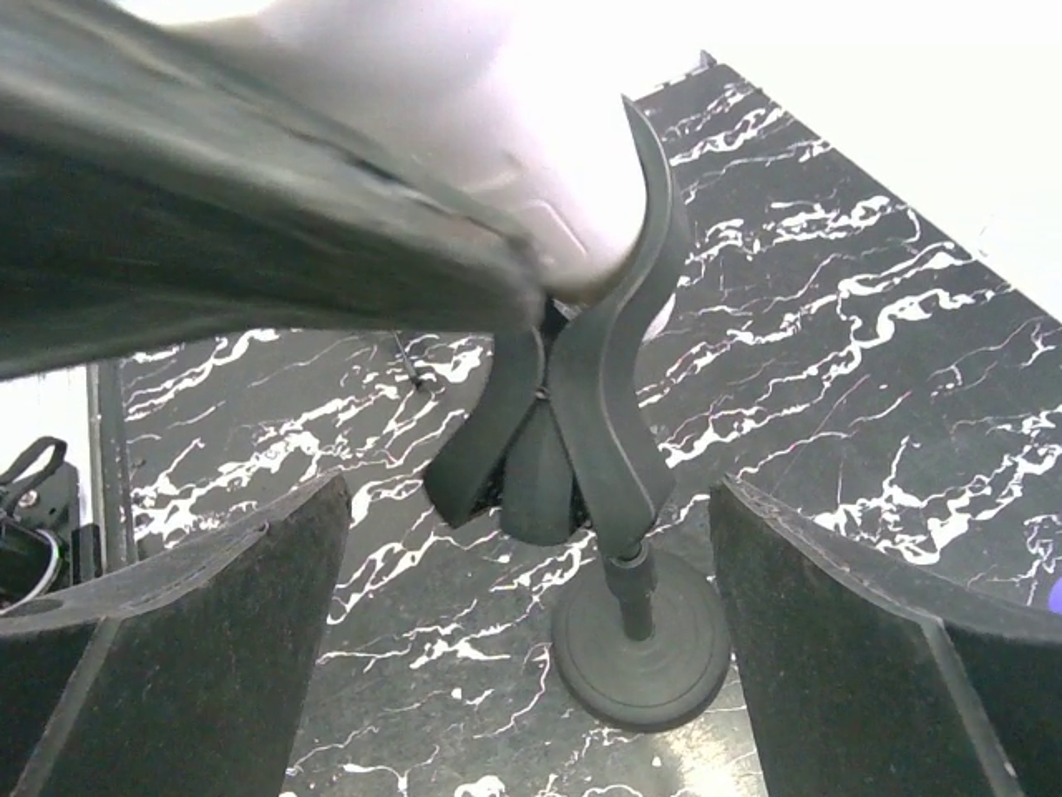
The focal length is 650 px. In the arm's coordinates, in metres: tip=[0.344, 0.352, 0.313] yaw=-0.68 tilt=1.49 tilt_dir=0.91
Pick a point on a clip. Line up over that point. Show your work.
Clip: pixel (581, 391)
Spot straight below the gripper: (525, 491)
Offset right in the image ≈ 0.015 m
Offset up in the image ≈ 0.007 m
Image right, in the arm's axes = (cos(yaw), sin(yaw)) = (cos(-0.68), sin(-0.68)) = (0.778, -0.629)
Image up, in the arm's axes = (-sin(yaw), cos(yaw)) = (0.629, 0.778)
Move = offset right * image right + offset up * image up = 0.015 * (0.778, -0.629) + 0.007 * (0.629, 0.778) = (0.016, -0.004) m
Target = tip + move = (0.344, 0.352) + (0.016, -0.004) = (0.360, 0.348) m
Distance to move = sqrt(0.016^2 + (-0.004)^2) = 0.016 m
Already lined up (within 0.02 m)? 0.016 < 0.02, so yes
